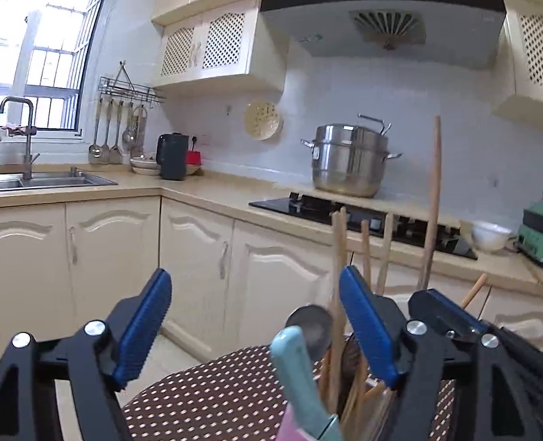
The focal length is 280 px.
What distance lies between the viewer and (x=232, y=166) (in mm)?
1599

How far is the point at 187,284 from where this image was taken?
1089 mm

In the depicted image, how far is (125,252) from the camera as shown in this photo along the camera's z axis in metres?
1.00

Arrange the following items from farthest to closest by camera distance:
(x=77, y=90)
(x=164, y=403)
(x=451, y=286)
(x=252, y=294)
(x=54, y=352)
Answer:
(x=77, y=90), (x=252, y=294), (x=451, y=286), (x=164, y=403), (x=54, y=352)

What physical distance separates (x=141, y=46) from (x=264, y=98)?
844 millimetres

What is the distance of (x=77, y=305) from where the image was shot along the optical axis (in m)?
0.84

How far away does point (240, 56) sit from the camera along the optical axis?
110.8 centimetres

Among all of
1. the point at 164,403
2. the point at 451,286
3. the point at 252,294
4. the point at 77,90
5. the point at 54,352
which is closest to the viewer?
the point at 54,352

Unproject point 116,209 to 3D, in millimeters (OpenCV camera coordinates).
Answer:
(-582, -32, 936)

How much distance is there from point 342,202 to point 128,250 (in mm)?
837

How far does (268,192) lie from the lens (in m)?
1.26

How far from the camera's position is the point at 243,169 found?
1.56 metres

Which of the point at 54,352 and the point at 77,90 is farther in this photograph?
the point at 77,90

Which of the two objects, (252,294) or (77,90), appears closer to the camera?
(252,294)

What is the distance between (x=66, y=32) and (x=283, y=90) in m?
1.56

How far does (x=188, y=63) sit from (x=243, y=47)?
38.2 centimetres

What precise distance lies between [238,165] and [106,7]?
128.4 cm

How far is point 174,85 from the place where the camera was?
1.39 m

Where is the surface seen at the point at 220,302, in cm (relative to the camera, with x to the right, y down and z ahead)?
(-18.6, 30.9, 100.4)

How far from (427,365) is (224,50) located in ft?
4.65

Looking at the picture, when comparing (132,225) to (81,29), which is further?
(81,29)

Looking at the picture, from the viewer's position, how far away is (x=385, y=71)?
1.07 metres

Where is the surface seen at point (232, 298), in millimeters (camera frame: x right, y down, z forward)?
(-136, 282, 968)
